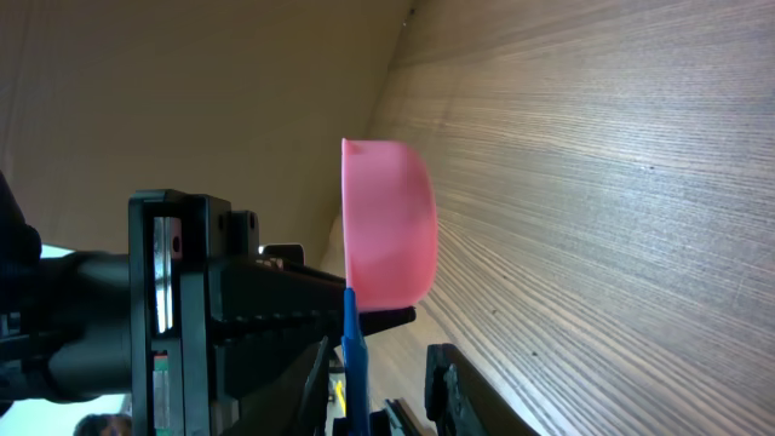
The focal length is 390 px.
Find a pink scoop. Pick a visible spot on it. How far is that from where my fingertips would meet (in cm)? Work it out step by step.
Where the fingertips would meet: pixel (382, 361), depth ≈ 9.5 cm
Pink scoop: pixel (389, 206), depth ≈ 14.0 cm
Ahead = object depth − fingertip depth = 14.0 − 9.5 = 4.5 cm
Right of the fingertips ≈ 0.2 cm
Down from the fingertips ≈ -3.9 cm
Distance = √(ahead² + right² + down²) = √(4.5² + 0.2² + (-3.9)²) = 6.0 cm
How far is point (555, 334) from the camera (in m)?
0.347
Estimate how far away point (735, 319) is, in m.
0.245
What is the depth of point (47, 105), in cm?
59.8
